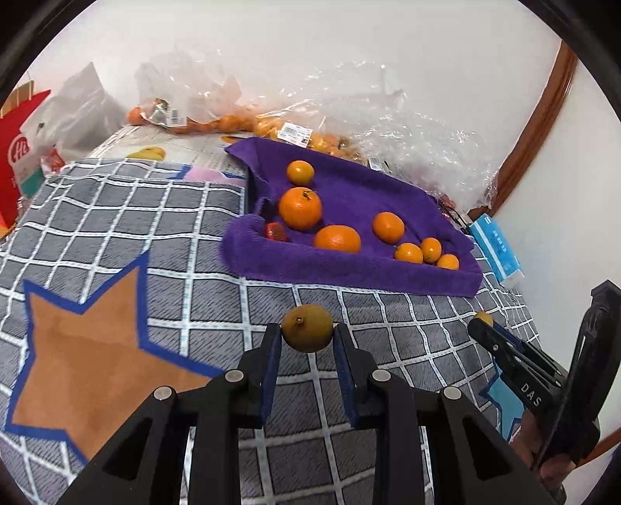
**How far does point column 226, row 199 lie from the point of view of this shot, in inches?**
8.9 inches

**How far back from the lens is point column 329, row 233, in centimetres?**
19.8 centimetres

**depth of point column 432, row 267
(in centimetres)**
23.1 centimetres

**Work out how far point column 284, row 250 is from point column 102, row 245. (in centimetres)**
15.7 centimetres

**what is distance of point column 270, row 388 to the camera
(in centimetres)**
7.9 centimetres

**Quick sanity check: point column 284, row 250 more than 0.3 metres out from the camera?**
No

